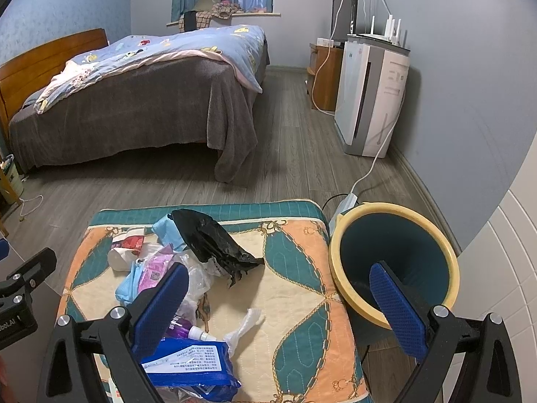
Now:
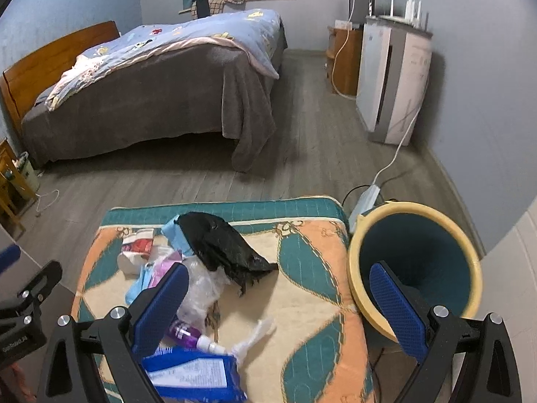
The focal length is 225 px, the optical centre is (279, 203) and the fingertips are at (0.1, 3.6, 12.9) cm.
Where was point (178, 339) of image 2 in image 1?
[169, 330]
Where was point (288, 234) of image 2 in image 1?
[273, 232]
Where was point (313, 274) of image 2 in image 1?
[298, 268]
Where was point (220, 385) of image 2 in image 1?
[215, 369]
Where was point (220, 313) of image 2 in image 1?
[209, 306]
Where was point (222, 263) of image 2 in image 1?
[213, 254]
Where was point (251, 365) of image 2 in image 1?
[242, 356]
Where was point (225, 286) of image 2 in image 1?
[216, 277]
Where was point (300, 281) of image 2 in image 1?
[286, 274]
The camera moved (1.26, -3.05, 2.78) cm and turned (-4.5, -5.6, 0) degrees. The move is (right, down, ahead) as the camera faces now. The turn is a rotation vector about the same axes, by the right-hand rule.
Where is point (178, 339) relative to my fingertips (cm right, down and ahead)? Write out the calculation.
In image 1: (169, 330)
Lens distortion: too large to triangulate
Estimated depth ≈ 23.8 cm
Right of the camera ≈ -13.5 cm
Down from the camera ≈ 18.0 cm
Offset = (right, down, depth) − fingertips = (-13.5, 18.0, 23.8) − (0.1, 3.6, 12.9) = (-13.6, 14.4, 10.9) cm
Is that point where the fingertips would close? no
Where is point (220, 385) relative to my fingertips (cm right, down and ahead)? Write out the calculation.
In image 1: (215, 369)
Lens distortion: too large to triangulate
Estimated depth ≈ 16.9 cm
Right of the camera ≈ -6.0 cm
Down from the camera ≈ 18.7 cm
Offset = (right, down, depth) − fingertips = (-6.0, 18.7, 16.9) − (0.1, 3.6, 12.9) = (-6.1, 15.1, 4.0) cm
Is that point where the fingertips would close? no
